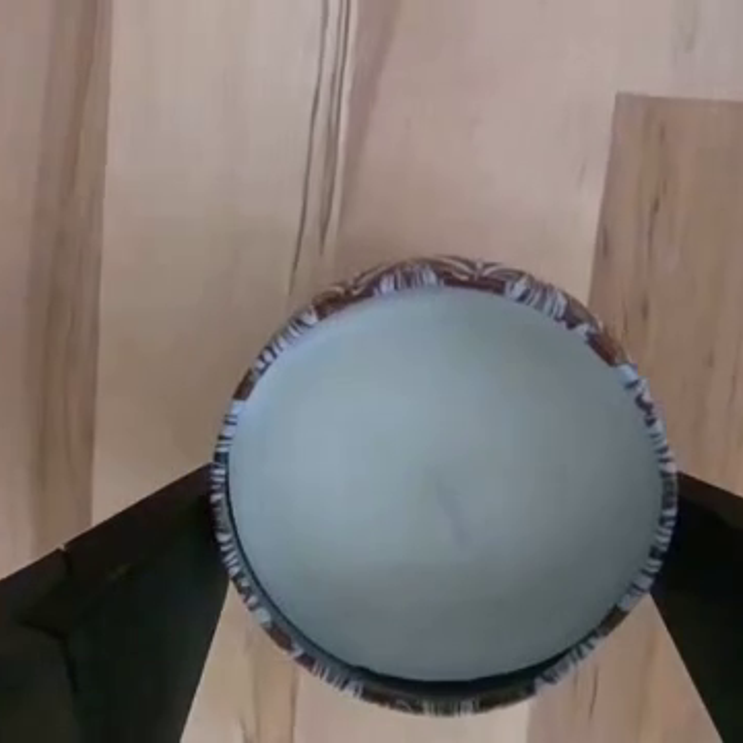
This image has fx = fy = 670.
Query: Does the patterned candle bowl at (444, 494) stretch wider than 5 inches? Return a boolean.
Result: false
